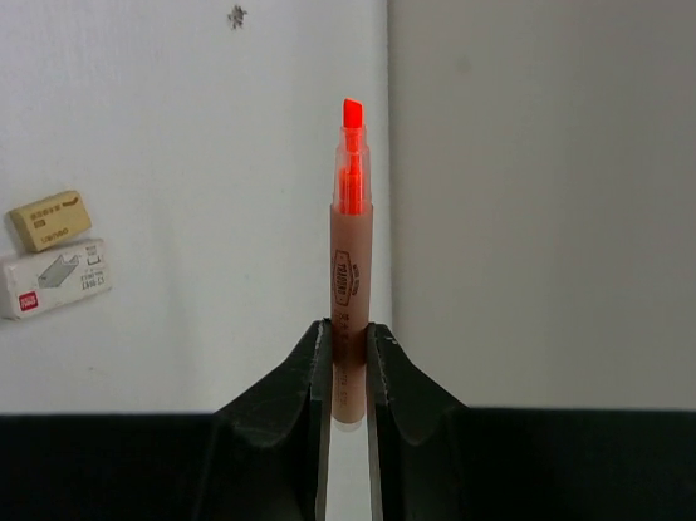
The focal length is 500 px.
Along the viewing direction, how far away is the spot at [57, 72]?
Approximately 259 millimetres.
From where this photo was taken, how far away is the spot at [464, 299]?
The spot at [464, 299] sits about 598 millimetres away.
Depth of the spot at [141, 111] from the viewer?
Maybe 305 millimetres.
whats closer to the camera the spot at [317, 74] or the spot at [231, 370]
The spot at [231, 370] is the nearer one.
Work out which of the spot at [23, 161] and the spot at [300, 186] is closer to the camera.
The spot at [23, 161].
